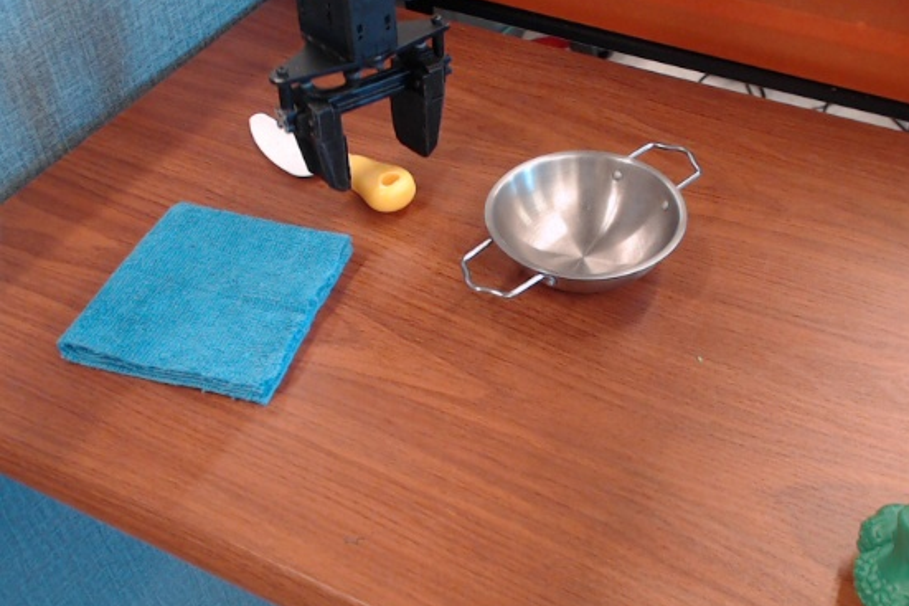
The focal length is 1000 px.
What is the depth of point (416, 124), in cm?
53.0
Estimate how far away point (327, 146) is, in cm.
48.4
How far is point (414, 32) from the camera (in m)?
0.501
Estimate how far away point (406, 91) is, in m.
0.523
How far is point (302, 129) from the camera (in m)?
0.482
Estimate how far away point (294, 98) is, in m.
0.475
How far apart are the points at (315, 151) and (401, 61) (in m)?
0.071
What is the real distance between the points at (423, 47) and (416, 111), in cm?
3.3
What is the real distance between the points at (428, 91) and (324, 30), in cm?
6.0
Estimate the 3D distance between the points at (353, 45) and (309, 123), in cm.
4.2
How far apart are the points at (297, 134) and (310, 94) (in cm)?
3.1
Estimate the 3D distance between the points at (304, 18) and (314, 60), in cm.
2.9
